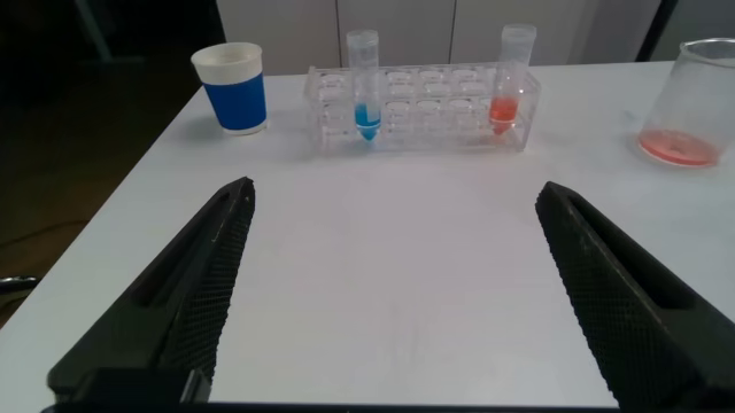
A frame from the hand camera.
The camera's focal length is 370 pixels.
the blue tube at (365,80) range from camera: 37.6 centimeters
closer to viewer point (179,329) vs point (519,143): Point (179,329)
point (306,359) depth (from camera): 24.3 centimeters
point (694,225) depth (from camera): 31.8 centimeters
